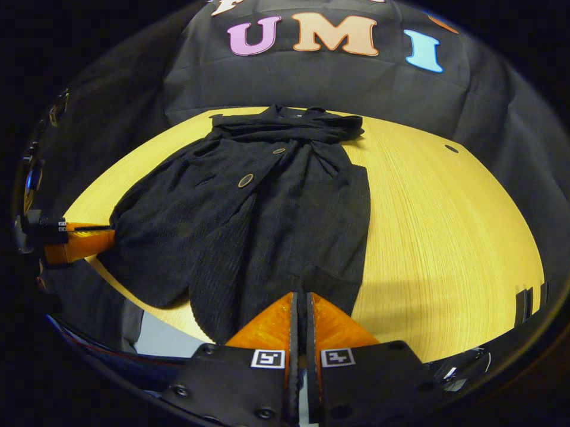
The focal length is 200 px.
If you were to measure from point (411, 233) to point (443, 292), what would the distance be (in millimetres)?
89

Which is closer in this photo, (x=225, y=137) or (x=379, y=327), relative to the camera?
(x=379, y=327)

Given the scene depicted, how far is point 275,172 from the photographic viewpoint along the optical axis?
27.3 cm

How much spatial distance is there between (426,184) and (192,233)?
14.45 inches

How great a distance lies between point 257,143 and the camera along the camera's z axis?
37.5 cm

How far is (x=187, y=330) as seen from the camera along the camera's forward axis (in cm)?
12.6

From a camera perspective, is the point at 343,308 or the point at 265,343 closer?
the point at 265,343

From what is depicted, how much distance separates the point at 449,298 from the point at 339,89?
2.946 ft

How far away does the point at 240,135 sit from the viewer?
0.40 metres

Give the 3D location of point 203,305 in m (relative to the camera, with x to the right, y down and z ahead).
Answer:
(-0.069, 0.084, 0.135)

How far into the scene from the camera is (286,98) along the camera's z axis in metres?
0.77

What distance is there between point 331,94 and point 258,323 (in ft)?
3.05

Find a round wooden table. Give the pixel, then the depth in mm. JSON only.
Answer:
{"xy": [442, 225], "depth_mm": 201}

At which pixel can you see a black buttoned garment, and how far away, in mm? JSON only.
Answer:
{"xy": [205, 213], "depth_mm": 220}

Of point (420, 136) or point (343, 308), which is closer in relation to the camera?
point (343, 308)

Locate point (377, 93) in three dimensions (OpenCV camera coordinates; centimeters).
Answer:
(37.8, -59.9, 61.4)

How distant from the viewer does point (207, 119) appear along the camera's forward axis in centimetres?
59.7

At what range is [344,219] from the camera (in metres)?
0.21

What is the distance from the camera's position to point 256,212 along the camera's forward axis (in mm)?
215
